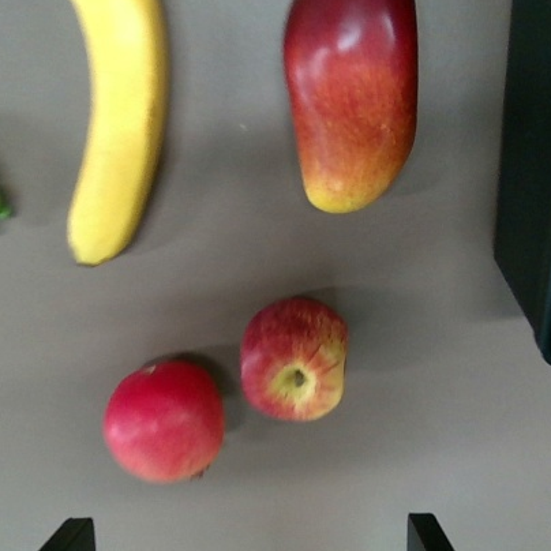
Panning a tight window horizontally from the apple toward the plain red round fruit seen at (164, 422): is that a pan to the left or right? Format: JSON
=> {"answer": "left"}
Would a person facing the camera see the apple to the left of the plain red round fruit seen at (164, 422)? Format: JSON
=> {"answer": "yes"}
